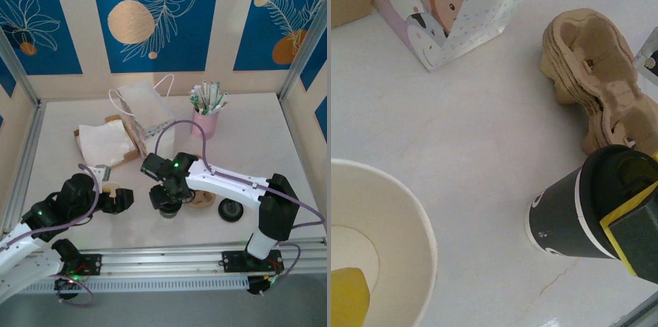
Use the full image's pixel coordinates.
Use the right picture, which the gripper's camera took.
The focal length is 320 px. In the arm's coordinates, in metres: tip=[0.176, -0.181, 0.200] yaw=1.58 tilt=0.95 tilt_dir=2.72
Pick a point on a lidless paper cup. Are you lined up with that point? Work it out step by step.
Lidless paper cup: pixel (333, 237)
Where the gripper would land if lowered straight down: (404, 290)
Offset right in the picture ≈ -0.055 m
Offset up in the picture ≈ 0.034 m
Picture right, in the arm's axes = (cos(yaw), sin(yaw)) = (cos(1.58), sin(1.58)) = (-0.009, 1.000)
Picture up, in the arm's axes = (-sin(yaw), cos(yaw)) = (-1.000, -0.009)
Move = offset right × picture right + offset up × picture up = -0.055 × (-0.009, 1.000) + 0.034 × (-1.000, -0.009) = (-0.034, -0.055) m
Goal = tip + move = (0.176, -0.181) + (-0.034, -0.055) = (0.142, -0.236) m
Length of the move = √((-0.034)² + (-0.055)²) = 0.065 m
Lined up (within 0.02 m)? 0.065 ≥ 0.02, so no
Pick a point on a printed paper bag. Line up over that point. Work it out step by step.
Printed paper bag: pixel (456, 9)
Where the gripper would land if lowered straight down: (404, 290)
Offset right in the picture ≈ -0.003 m
Offset up in the picture ≈ 0.199 m
Picture right, in the arm's axes = (cos(yaw), sin(yaw)) = (cos(1.58), sin(1.58)) = (-0.009, 1.000)
Picture up, in the arm's axes = (-sin(yaw), cos(yaw)) = (-1.000, -0.009)
Move = offset right × picture right + offset up × picture up = -0.003 × (-0.009, 1.000) + 0.199 × (-1.000, -0.009) = (-0.199, -0.005) m
Goal = tip + move = (0.176, -0.181) + (-0.199, -0.005) = (-0.023, -0.186) m
Length of the move = √((-0.199)² + (-0.005)²) = 0.199 m
Lined up before moving (within 0.02 m)? 0.199 ≥ 0.02, so no
